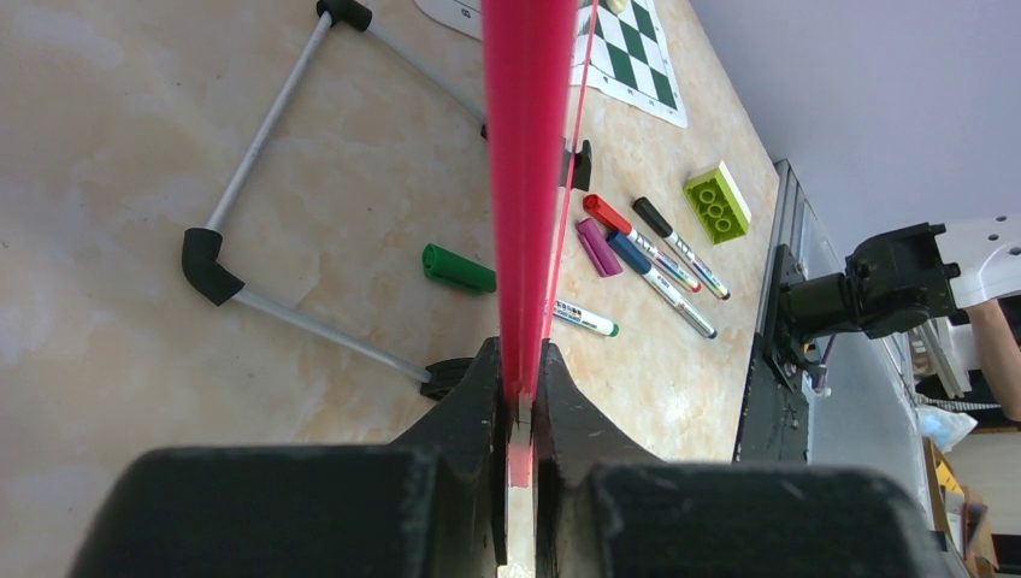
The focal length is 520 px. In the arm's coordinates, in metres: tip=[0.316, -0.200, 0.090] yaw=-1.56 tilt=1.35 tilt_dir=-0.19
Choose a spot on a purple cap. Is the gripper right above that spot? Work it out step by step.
Purple cap: at (605, 259)
Where the gripper would land: (379, 398)
Error right in the image ≈ 0.147 m
Error up in the image ≈ 0.110 m
Image right, in the arm's axes = (cos(yaw), sin(yaw)) = (cos(-1.56), sin(-1.56)) = (0.011, -1.000)
Image up, in the arm's axes = (-sin(yaw), cos(yaw)) = (1.000, 0.011)
Move = error right × image right + error up × image up = 0.147 × (0.011, -1.000) + 0.110 × (1.000, 0.011) = (0.112, -0.146) m
Target = tip + move = (0.316, -0.200) + (0.112, -0.146) = (0.428, -0.346) m
Distance to move = √(0.112² + (-0.146)²) = 0.184 m
Lined up (within 0.02 m)? 0.184 ≥ 0.02, so no
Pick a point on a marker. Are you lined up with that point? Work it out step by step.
Marker: at (601, 211)
Where the gripper would land: (379, 398)
Error right in the image ≈ 0.143 m
Error up in the image ≈ 0.143 m
Image right, in the arm's axes = (cos(yaw), sin(yaw)) = (cos(-1.56), sin(-1.56)) = (0.011, -1.000)
Image up, in the arm's axes = (-sin(yaw), cos(yaw)) = (1.000, 0.011)
Move = error right × image right + error up × image up = 0.143 × (0.011, -1.000) + 0.143 × (1.000, 0.011) = (0.145, -0.141) m
Target = tip + move = (0.316, -0.200) + (0.145, -0.141) = (0.461, -0.341) m
Distance to move = √(0.145² + (-0.141)²) = 0.202 m
Lined up (within 0.02 m)? 0.202 ≥ 0.02, so no
